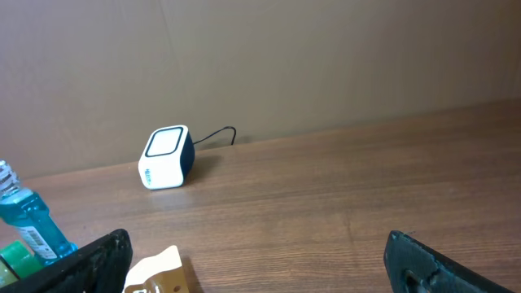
Q: the green-lidded jar less than 70 centimetres from the end effector fingertips
Write 1 for yes and 0 for no.
A: 1
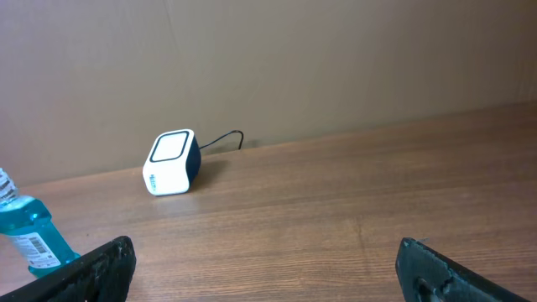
Q: the blue bottle less than 80 centimetres from the end effector fingertips
Write 1 for yes and 0 for no.
A: 1
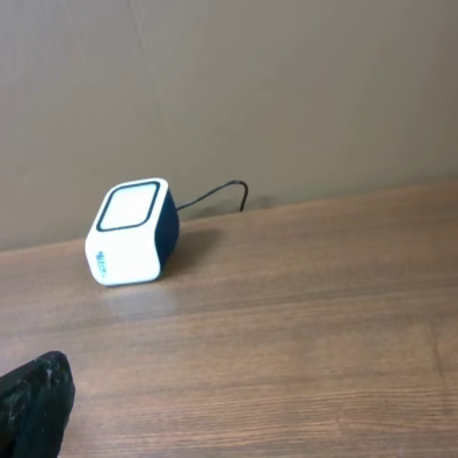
Q: the white cube-shaped scanner less than 90 centimetres from the end effector fingertips
Write 1 for yes and 0 for no.
A: 1
